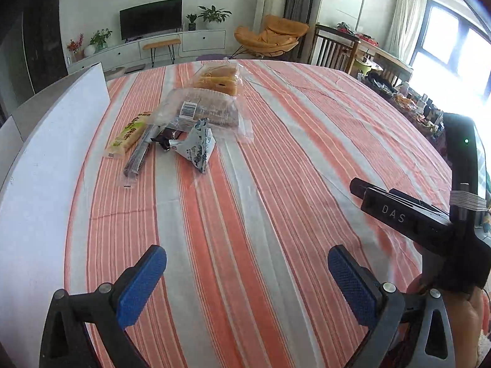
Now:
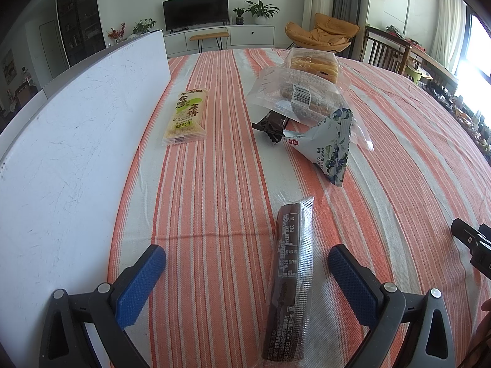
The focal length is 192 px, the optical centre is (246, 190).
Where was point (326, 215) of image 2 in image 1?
[192, 196]
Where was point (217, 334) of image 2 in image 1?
[120, 272]
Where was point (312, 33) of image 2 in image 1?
[261, 35]
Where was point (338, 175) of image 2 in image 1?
[202, 167]
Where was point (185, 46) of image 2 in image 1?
[139, 55]
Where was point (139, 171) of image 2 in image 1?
[84, 179]
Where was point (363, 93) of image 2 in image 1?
[270, 93]
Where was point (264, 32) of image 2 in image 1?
[215, 37]
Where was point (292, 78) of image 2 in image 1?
[187, 96]
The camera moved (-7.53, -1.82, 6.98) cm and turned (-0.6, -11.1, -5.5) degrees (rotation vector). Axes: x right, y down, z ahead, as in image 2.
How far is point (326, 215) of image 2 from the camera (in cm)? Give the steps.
Match in image 1: (192, 196)
Lens distortion: too large to triangulate
Estimated depth ≈ 12.8 cm
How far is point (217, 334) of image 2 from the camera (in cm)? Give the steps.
Match in image 1: (120, 272)
Lens distortion: too large to triangulate
Estimated depth ≈ 8.4 cm
